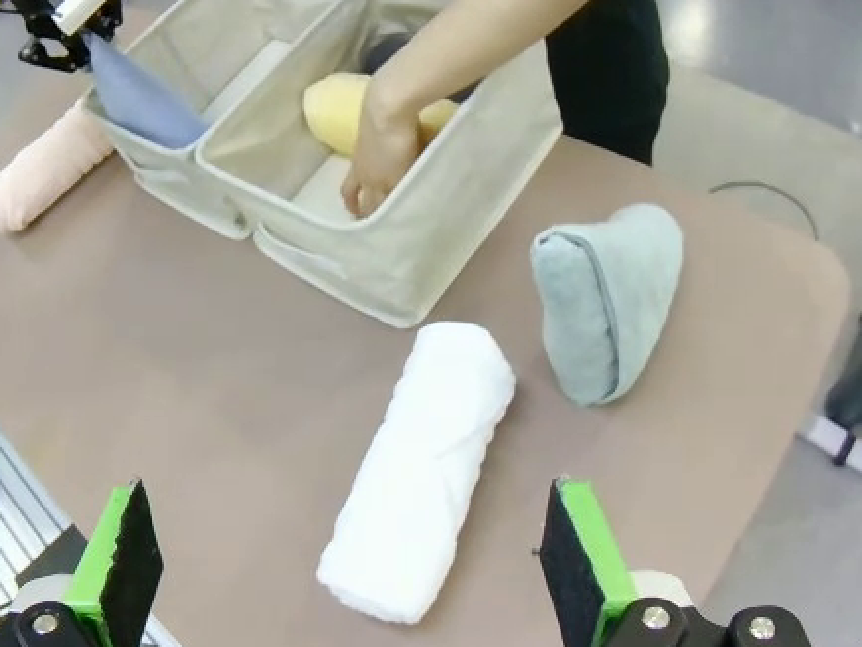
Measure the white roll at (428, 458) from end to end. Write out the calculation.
Physical size ≈ 21.9 cm
Edge pixels: (365, 611), (483, 328)
Apparent size = √((483 - 365)² + (611 - 328)²) = 307 px
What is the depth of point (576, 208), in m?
0.635
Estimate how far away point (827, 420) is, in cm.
124.8
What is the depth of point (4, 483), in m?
0.895
